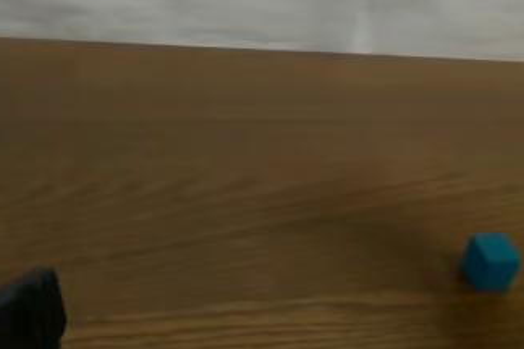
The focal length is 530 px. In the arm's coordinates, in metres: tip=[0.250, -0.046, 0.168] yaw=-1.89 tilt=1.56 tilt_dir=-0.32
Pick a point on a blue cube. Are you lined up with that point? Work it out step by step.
Blue cube: at (490, 260)
Where the gripper would land, going straight down: below the picture
Gap right in the picture ≈ 0.133 m
Gap up in the picture ≈ 0.199 m
Picture right, in the arm's axes = (cos(yaw), sin(yaw)) = (cos(-1.89), sin(-1.89)) = (-0.314, -0.949)
Picture up, in the arm's axes = (-sin(yaw), cos(yaw)) = (0.949, -0.314)
Move = gap right × picture right + gap up × picture up = 0.133 × (-0.314, -0.949) + 0.199 × (0.949, -0.314) = (0.147, -0.189) m
Target = tip + move = (0.250, -0.046) + (0.147, -0.189) = (0.397, -0.235) m
Length of the move = √(0.147² + (-0.189)²) = 0.239 m
Lined up (within 0.02 m)? 0.239 ≥ 0.02, so no
